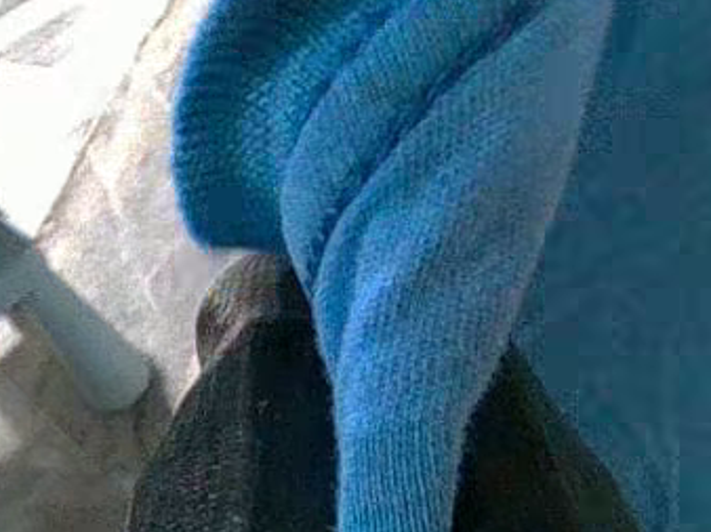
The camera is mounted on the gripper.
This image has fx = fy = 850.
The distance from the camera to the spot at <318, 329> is 6.5 cm.
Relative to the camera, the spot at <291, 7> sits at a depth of 6.8 cm.
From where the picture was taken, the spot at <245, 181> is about 7.6 cm away.
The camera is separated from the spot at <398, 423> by 5.8 cm.
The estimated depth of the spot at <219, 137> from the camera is 7.5 cm.
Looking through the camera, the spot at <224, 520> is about 5.6 cm away.
